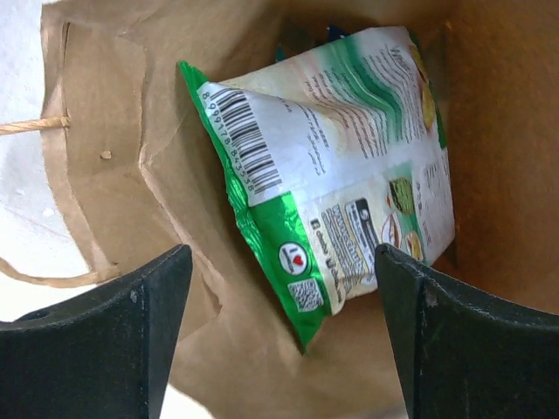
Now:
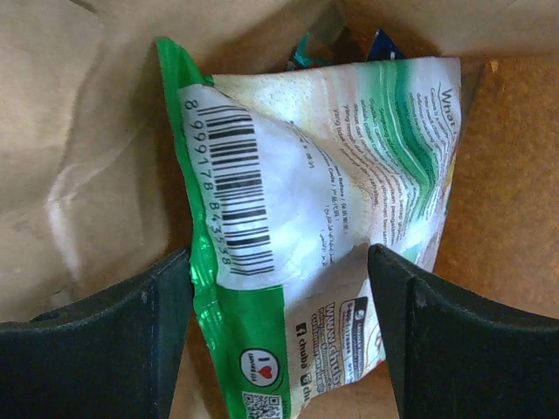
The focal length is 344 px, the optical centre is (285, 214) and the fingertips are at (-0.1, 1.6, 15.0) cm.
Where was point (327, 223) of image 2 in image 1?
[311, 144]
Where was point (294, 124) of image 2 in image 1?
[279, 97]
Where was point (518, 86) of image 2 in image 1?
[466, 30]
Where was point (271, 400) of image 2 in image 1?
[309, 284]
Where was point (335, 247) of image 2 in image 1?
[323, 160]
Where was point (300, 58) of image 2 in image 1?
[279, 59]
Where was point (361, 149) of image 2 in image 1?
[333, 101]
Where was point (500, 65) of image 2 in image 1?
[451, 22]
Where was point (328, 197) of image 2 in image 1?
[308, 128]
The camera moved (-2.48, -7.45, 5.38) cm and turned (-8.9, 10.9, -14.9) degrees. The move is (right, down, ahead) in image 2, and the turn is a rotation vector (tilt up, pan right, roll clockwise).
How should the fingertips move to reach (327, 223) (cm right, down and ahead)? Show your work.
Same point in image 1: (311, 144)
Lens distortion: small
Corrected for the turn = (311, 144) rotated by (8.9, -10.9, 14.9) degrees = (271, 88)
Disparity in y = 88 − 223 = -135 px
Pixels from centre = 88 − 214 = -126 px
Depth = (focal length × move down − pixels from centre × move ahead) / disparity = (344 × (-7.45) − (-126) × 5.38) / (-135) = (-2562.8 − (-677.88)) / (-135) = -1884.92 / (-135) = 14.0 cm
Right of the camera = (x − centre x) × depth / focal length = (327 − 285) × 14.0 / 344 = 1.7 cm
Down from the camera = (y − centre y) × depth / focal length = (223 − 214) × 14.0 / 344 = 0.4 cm
Offset = (right, down, depth) − fingertips = (1.7, 0.4, 14.0) − (-0.1, 1.6, 15.0) = (1.8, -1.2, -1.0) cm
Is that point where the fingertips would close? maybe
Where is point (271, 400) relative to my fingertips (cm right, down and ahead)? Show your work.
Same point in image 1: (309, 284)
Lens distortion: small
Corrected for the turn = (309, 284) rotated by (8.9, -10.9, 14.9) degrees = (232, 226)
Disparity in y = 226 − 400 = -174 px
Pixels from centre = 226 − 214 = 12 px
Depth = (focal length × move down − pixels from centre × move ahead) / disparity = (344 × (-7.45) − 12 × 5.38) / (-174) = (-2562.8 − 64.56) / (-174) = -2627.36 / (-174) = 15.1 cm
Right of the camera = (x − centre x) × depth / focal length = (271 − 285) × 15.1 / 344 = -0.6 cm
Down from the camera = (y − centre y) × depth / focal length = (400 − 214) × 15.1 / 344 = 8.2 cm
Offset = (right, down, depth) − fingertips = (-0.6, 8.2, 15.1) − (-0.1, 1.6, 15.0) = (-0.5, 6.6, 0.1) cm
Is that point where the fingertips would close? no
